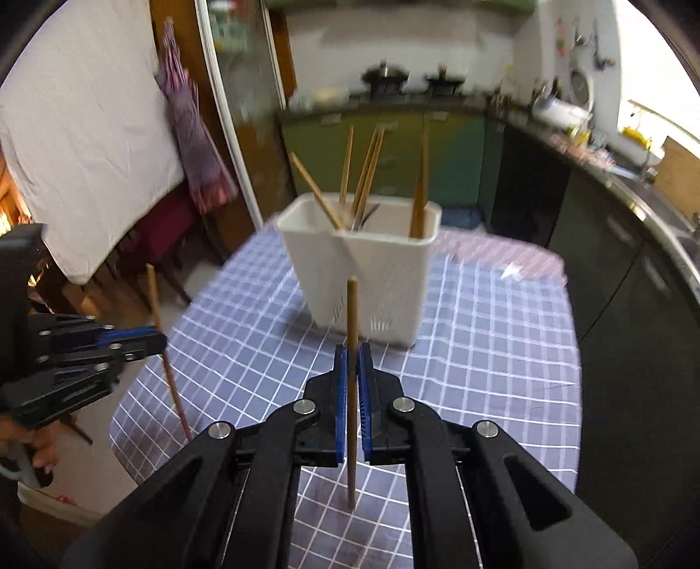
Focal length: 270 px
Distance between the point at (389,315) and the point at (379,453) please
I need it in cm. -> 21.6 centimeters
the point at (173,427) or the point at (519,110) nearer to camera -> the point at (173,427)
Note to self: check how much farther the point at (260,244) is from the camera than the point at (379,453). I need it in cm. -> 44.5 centimeters
What is the depth value of the point at (318,514)? I need it in cm. -> 18.9 centimeters
camera to the point at (389,315) distance pls
I need it in cm. -> 27.9 centimeters
Tell me the distance from the viewpoint to the point at (336,511). I need it in cm. -> 19.0 centimeters
how far between the point at (519,110) and the point at (260,244)
I need it in cm. -> 191.6 centimeters
